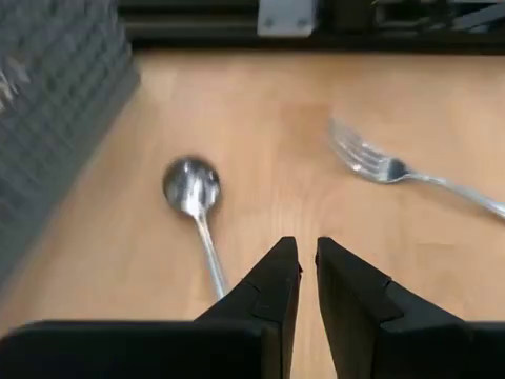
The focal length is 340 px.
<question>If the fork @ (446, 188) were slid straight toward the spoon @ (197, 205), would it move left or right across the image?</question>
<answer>left</answer>
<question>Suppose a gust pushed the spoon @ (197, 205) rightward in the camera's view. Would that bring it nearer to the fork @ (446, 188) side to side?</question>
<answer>yes</answer>
